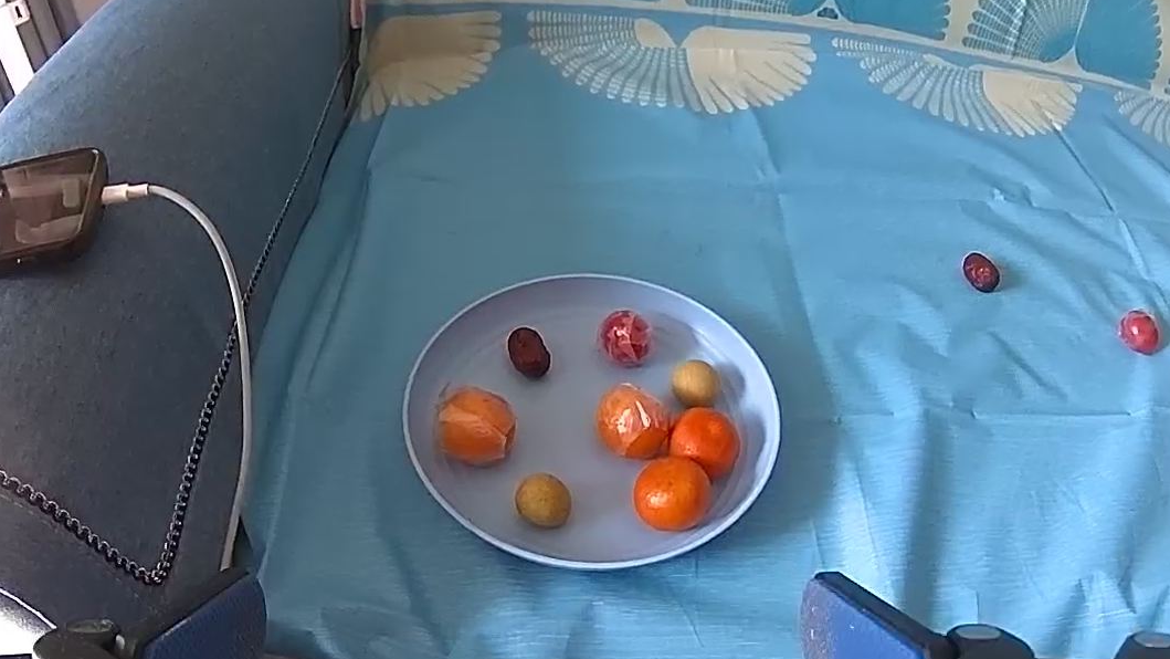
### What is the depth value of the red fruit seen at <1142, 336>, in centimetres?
46.7

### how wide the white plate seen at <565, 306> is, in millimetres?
199

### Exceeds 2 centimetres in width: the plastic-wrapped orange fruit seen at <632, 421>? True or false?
true

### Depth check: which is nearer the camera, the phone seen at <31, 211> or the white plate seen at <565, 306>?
phone

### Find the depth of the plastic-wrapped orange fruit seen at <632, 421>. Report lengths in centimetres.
41.7

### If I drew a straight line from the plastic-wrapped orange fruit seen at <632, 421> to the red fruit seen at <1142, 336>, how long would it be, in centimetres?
38.6

